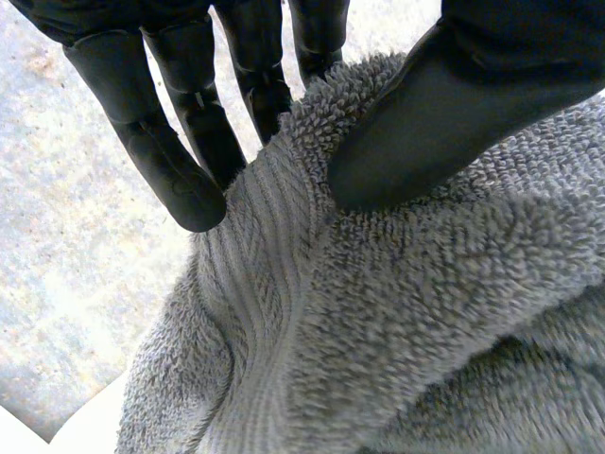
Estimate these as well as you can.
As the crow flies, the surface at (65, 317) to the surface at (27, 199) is 17.2 centimeters.
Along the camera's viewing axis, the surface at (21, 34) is 46.7 centimeters out.
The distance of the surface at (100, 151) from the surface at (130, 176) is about 5.1 centimeters.
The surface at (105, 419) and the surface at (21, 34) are 50.4 centimeters apart.
